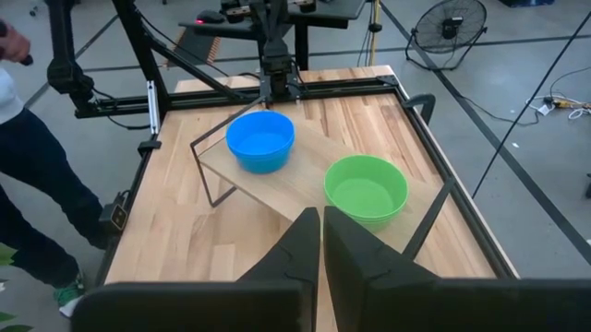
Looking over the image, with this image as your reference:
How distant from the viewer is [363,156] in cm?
47.3

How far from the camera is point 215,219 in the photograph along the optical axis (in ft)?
2.11

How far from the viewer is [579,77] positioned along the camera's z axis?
2491 mm

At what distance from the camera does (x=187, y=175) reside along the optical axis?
74.1 cm

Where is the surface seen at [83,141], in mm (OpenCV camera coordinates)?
(-1530, -192, 2165)

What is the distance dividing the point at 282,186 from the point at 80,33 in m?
4.42

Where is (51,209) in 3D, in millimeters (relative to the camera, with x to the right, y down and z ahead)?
(-1421, 247, 1739)

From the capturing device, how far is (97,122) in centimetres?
233.3

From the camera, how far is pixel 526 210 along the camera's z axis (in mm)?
1625

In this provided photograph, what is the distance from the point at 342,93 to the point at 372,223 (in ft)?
2.04

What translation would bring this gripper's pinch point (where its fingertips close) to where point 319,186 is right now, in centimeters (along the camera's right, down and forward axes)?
(3.5, 1.4, 40.3)

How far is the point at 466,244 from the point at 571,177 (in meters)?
1.79

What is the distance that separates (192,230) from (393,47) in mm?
3107

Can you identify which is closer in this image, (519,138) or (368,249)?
(368,249)

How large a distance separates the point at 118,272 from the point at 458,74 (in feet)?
9.72

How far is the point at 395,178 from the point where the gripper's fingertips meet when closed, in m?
0.38

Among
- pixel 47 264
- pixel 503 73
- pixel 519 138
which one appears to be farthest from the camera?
pixel 503 73

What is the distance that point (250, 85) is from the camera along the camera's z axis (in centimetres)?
102.3

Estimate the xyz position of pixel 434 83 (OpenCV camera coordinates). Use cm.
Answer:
(122.2, -73.2, 257.9)

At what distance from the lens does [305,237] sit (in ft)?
0.26

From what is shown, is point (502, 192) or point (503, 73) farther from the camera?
point (503, 73)

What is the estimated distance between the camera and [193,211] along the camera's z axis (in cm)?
66.2

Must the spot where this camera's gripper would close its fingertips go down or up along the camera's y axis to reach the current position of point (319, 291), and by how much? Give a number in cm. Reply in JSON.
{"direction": "down", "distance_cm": 20.2}

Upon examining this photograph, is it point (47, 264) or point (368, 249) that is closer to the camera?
point (368, 249)

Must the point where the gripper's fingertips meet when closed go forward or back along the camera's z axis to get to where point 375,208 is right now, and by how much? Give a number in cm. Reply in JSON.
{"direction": "forward", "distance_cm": 34.1}

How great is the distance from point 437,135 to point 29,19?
521.0 cm

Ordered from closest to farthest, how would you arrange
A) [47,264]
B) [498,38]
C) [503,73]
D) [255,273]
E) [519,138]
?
[255,273]
[47,264]
[519,138]
[503,73]
[498,38]
